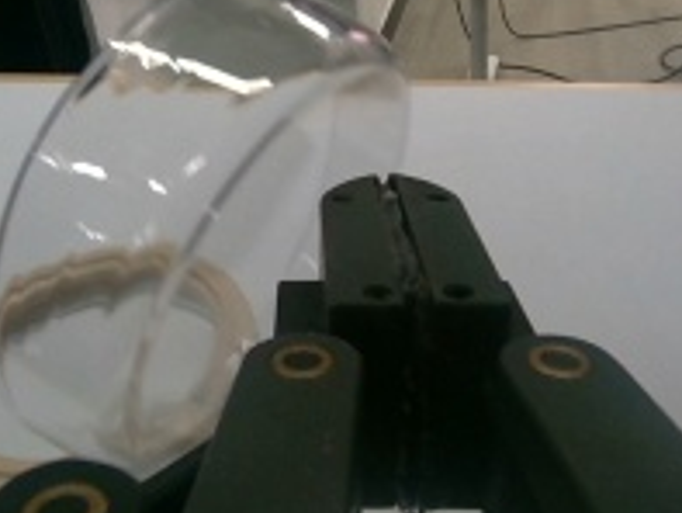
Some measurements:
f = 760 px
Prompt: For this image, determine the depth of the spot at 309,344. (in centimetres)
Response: 7.5

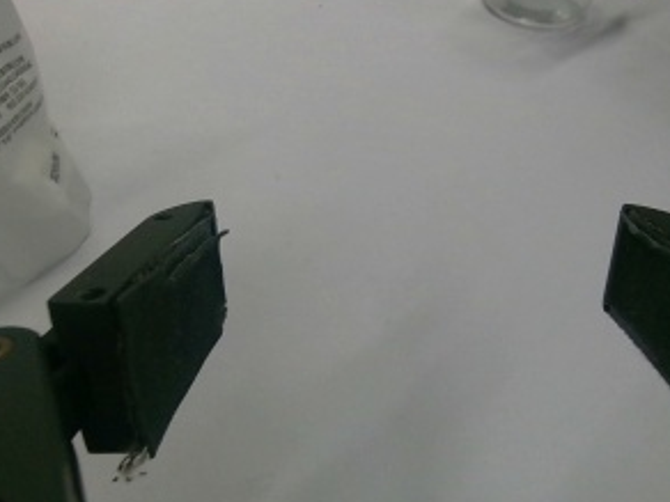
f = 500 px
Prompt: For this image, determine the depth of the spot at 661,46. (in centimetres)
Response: 33.4

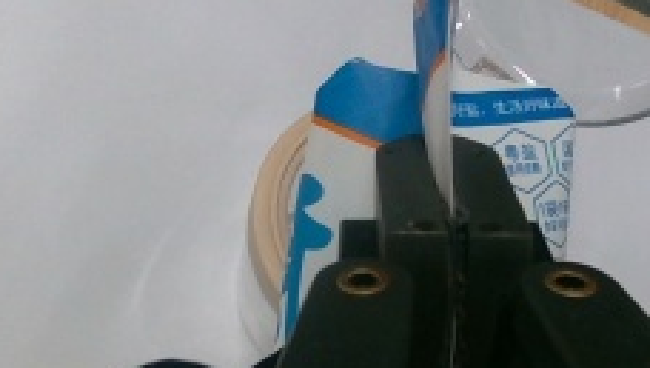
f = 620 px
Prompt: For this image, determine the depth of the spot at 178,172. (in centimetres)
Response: 27.1

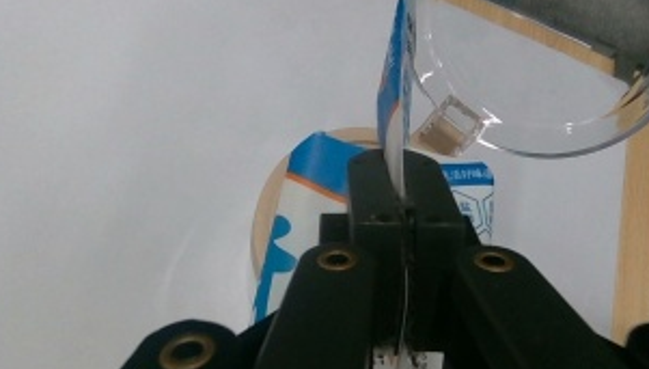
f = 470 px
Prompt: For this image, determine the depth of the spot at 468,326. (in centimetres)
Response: 6.8

